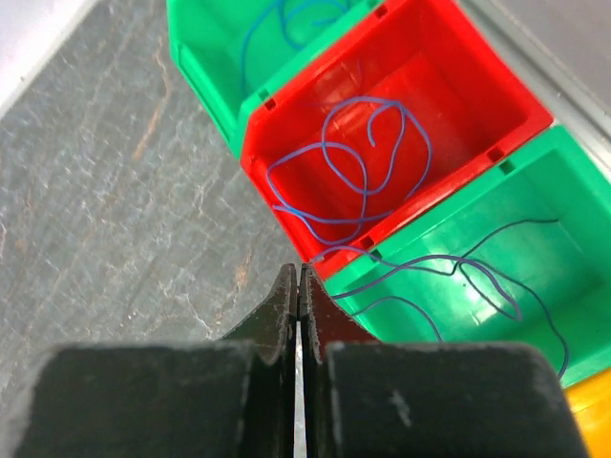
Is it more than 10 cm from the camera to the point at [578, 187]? yep
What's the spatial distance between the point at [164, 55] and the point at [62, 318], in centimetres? They're about 30.1 cm apart.
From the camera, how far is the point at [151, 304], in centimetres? That's 37.1 cm.
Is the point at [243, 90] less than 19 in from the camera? yep
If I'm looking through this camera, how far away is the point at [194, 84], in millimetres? 319 mm, roughly.
